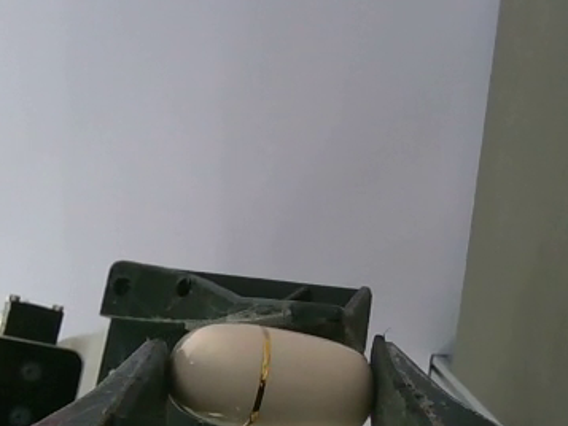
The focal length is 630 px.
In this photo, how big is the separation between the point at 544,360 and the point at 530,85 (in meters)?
0.255

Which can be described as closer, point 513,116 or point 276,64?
point 513,116

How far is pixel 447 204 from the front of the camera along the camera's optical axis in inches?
29.47

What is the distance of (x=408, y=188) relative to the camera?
29.19 inches

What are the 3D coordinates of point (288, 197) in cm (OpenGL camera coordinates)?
(0.6, 1.6, -72.8)

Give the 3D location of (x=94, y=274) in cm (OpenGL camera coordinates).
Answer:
(-21.7, -7.1, -71.5)

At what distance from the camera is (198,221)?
0.720 m

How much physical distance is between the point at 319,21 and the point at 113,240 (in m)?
0.336

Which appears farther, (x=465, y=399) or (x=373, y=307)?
(x=373, y=307)

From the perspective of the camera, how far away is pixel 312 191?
730 mm

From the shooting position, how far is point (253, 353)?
0.134 meters

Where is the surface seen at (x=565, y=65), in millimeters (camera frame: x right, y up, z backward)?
(238, 124, -535)

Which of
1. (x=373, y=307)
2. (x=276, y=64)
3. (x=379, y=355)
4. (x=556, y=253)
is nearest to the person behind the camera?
(x=379, y=355)

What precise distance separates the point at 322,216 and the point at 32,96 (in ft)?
1.129

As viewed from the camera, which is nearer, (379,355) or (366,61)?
(379,355)

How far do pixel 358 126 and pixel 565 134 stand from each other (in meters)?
0.253

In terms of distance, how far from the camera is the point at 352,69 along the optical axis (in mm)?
717

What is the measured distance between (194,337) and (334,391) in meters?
0.033

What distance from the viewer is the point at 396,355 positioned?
0.421 ft

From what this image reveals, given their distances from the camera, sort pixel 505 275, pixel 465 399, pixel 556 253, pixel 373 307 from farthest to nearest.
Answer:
pixel 373 307 → pixel 465 399 → pixel 505 275 → pixel 556 253

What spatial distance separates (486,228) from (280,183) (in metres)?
0.233

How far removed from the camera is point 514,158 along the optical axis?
2.003 ft

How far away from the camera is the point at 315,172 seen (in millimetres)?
728
